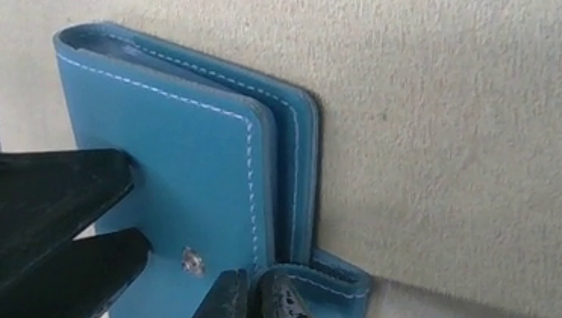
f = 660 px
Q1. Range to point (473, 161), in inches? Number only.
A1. 4.8

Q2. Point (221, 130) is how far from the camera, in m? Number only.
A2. 0.142

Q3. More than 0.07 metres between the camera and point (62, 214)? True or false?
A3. True.

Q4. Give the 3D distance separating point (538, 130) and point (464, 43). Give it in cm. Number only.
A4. 1.9

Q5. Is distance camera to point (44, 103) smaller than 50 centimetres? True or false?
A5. True.

